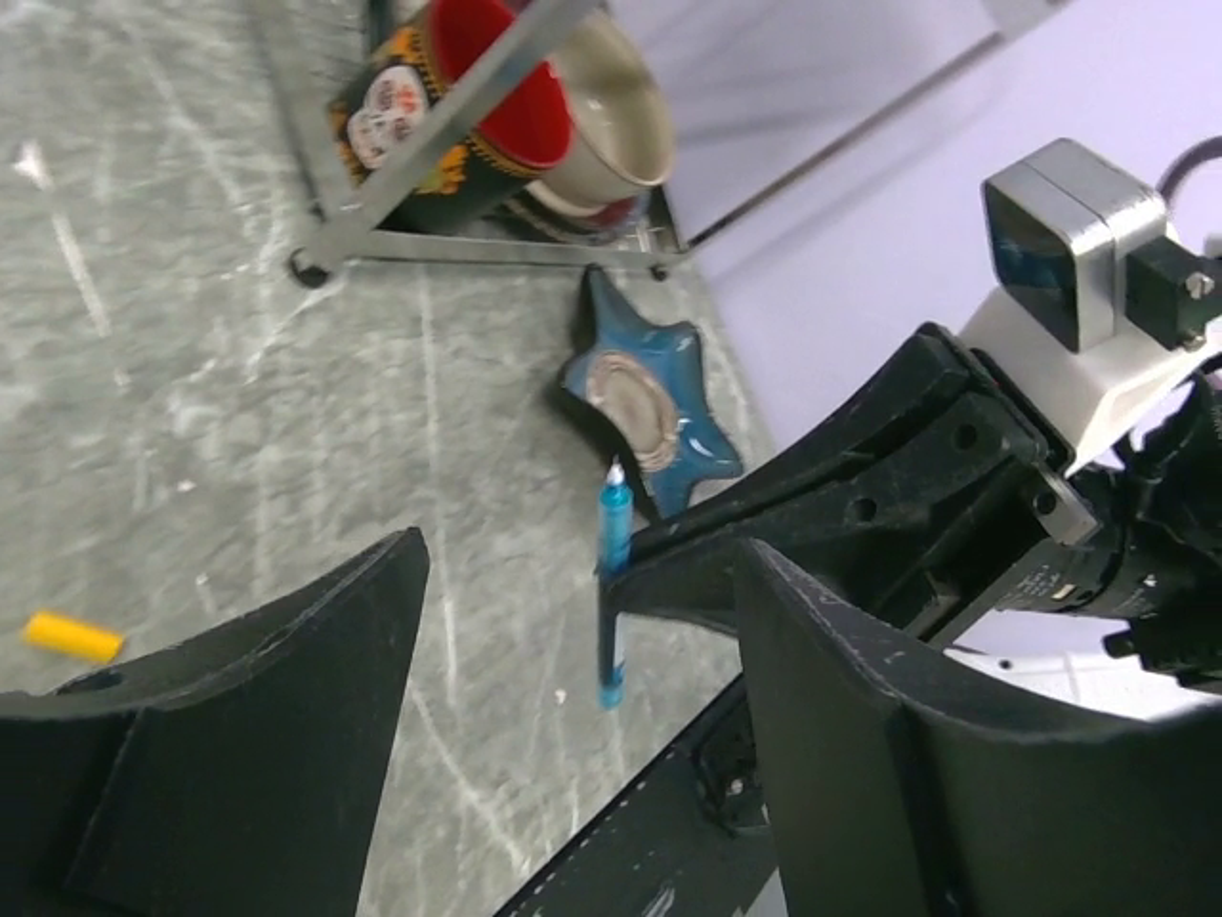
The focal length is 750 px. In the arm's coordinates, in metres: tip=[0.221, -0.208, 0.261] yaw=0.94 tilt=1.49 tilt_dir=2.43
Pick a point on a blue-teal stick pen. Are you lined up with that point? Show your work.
Blue-teal stick pen: at (617, 495)
Going straight down, the gripper lands at: (137, 737)
Offset right in the picture ≈ 0.039 m
Offset up in the picture ≈ 0.040 m
Picture right, in the arm's axes = (cos(yaw), sin(yaw)) = (cos(0.94), sin(0.94)) = (0.590, 0.808)
Picture up, in the arm's axes = (-sin(yaw), cos(yaw)) = (-0.808, 0.590)
Move = offset right × picture right + offset up × picture up = 0.039 × (0.590, 0.808) + 0.040 × (-0.808, 0.590) = (-0.009, 0.055) m
Goal = tip + move = (0.221, -0.208) + (-0.009, 0.055) = (0.212, -0.153) m
Length of the move = √((-0.009)² + 0.055²) = 0.056 m
Lined up (within 0.02 m)? 0.056 ≥ 0.02, so no
